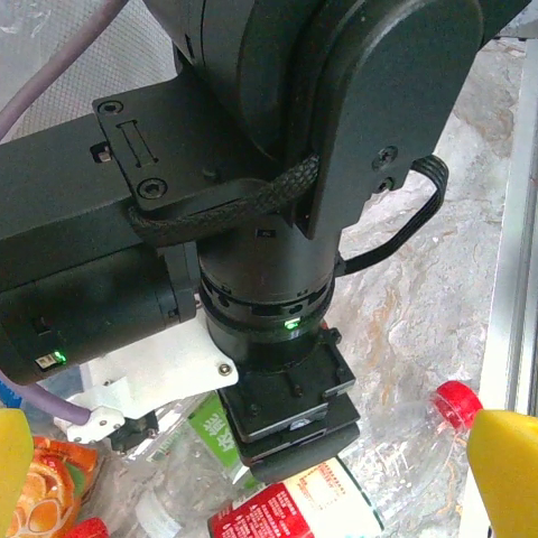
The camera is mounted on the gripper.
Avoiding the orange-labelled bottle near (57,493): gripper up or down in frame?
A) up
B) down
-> A) up
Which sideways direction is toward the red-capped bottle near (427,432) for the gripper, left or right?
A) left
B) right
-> B) right
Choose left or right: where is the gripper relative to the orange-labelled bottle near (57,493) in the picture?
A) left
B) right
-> B) right
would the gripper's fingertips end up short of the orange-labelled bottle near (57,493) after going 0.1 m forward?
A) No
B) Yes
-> B) Yes
